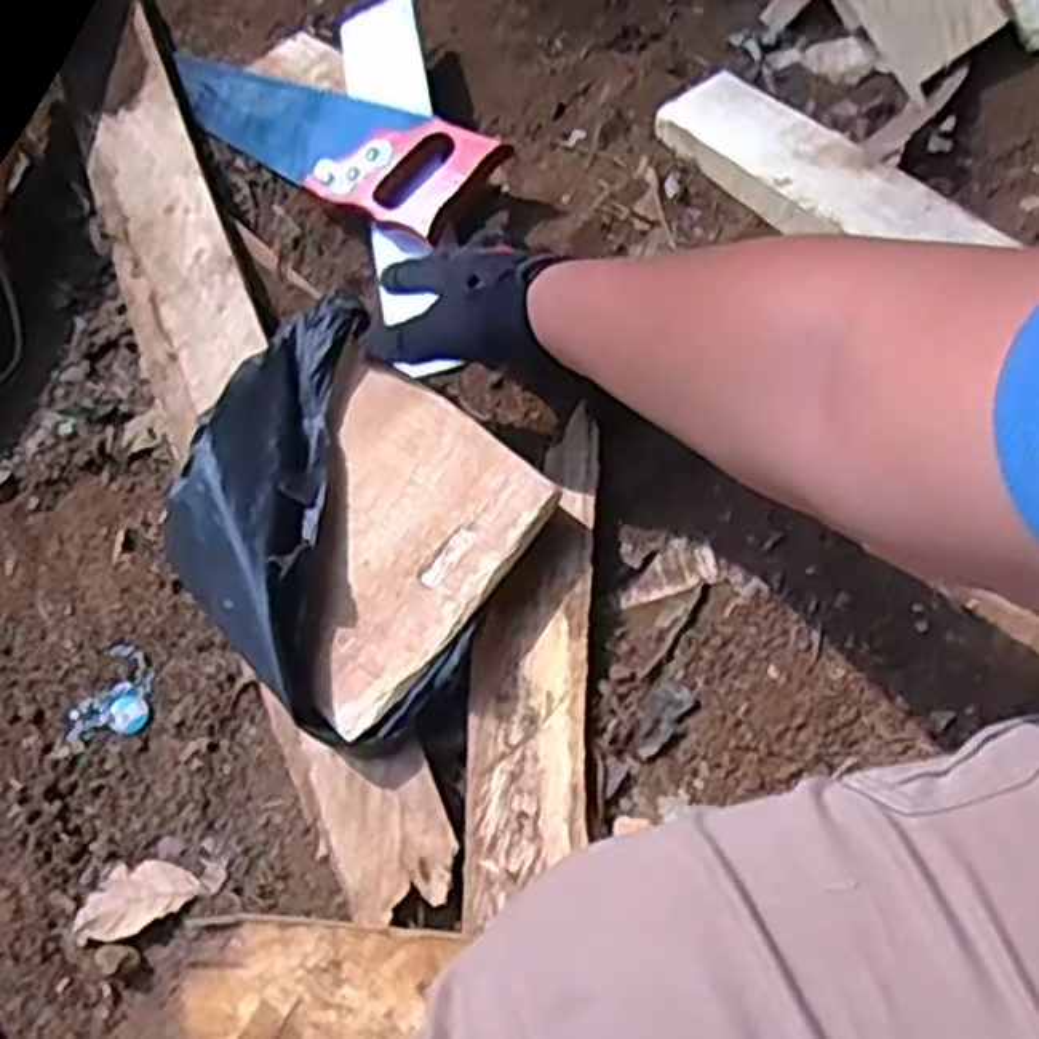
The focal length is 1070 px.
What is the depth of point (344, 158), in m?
0.83
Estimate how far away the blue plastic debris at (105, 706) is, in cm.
67.3
